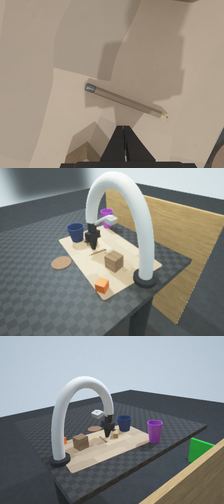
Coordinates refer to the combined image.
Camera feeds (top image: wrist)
The estimated depth of the pencil at (124, 100) from the camera is 15.9 cm.
distance from the pencil at (124, 100) to the surface at (178, 150) is roughly 9.2 cm
Measured point to point, the surface at (222, 12) and the surface at (172, 108) are 10.4 cm apart.
The surface at (111, 115) sits 16.8 cm from the camera.
The surface at (180, 67) is at a depth of 16.5 cm.
The z-distance from the camera to the surface at (172, 108) is 17.5 cm.
